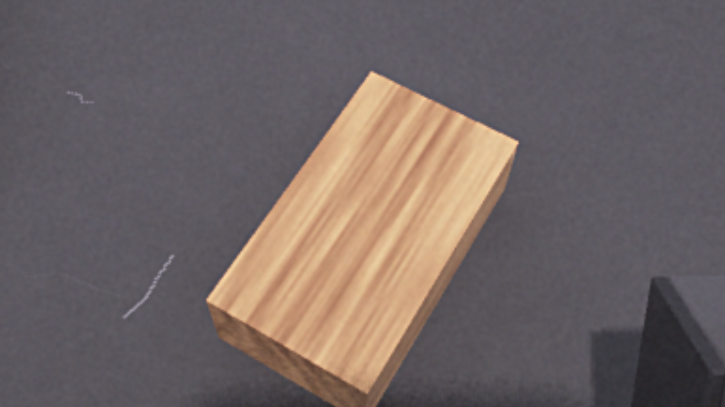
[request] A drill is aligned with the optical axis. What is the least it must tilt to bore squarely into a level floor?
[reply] about 28 degrees
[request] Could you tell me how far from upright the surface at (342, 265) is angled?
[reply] about 90 degrees
